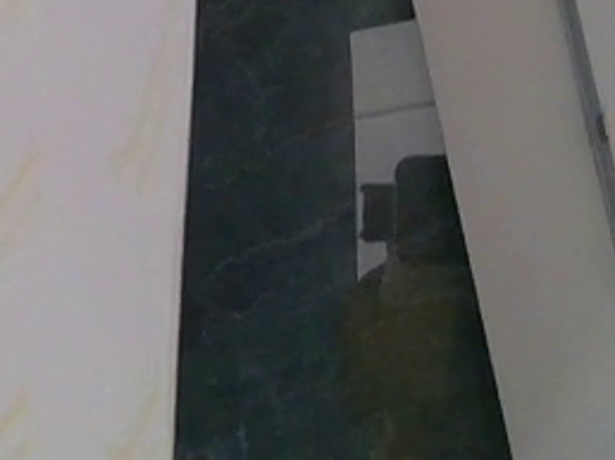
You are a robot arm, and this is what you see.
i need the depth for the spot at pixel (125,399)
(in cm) 18.7cm.
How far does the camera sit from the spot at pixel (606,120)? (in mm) 192mm.
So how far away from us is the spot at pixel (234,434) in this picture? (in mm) 200mm.
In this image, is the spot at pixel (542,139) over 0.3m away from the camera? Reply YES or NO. NO.
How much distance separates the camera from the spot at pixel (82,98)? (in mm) 185mm.
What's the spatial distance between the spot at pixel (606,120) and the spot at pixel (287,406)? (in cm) 8.6cm.
